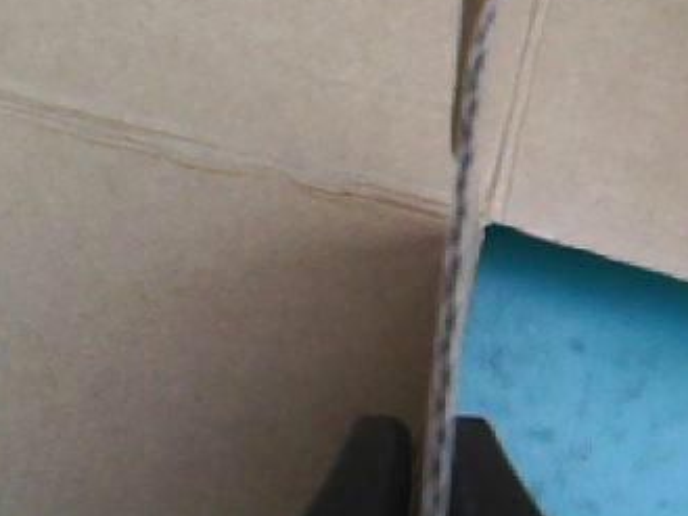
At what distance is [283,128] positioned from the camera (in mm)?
195

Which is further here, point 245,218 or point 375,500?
point 245,218

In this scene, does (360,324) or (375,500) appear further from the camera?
(360,324)

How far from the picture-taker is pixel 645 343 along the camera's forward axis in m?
0.195

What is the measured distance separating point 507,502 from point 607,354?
0.337 ft

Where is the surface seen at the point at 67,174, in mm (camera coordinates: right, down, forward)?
(-50, -15, 190)

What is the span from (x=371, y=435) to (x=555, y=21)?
0.391ft

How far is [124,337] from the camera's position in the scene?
18.7 centimetres

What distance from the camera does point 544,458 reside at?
0.623 feet

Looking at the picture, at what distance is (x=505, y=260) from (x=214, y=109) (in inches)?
2.43

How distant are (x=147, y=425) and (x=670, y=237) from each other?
0.104m

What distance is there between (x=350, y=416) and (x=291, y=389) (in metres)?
0.012

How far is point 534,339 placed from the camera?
0.632 feet

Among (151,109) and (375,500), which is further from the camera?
(151,109)

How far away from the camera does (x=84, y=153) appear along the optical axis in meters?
0.191

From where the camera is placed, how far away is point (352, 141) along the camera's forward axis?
0.196 meters

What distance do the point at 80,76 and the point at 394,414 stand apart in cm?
8.5

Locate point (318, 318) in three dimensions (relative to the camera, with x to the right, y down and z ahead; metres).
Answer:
(-0.005, 0.011, 0.190)

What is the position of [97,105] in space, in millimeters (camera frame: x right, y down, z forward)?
(-45, -28, 193)

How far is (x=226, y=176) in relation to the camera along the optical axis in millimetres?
193

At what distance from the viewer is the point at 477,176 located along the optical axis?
197 millimetres
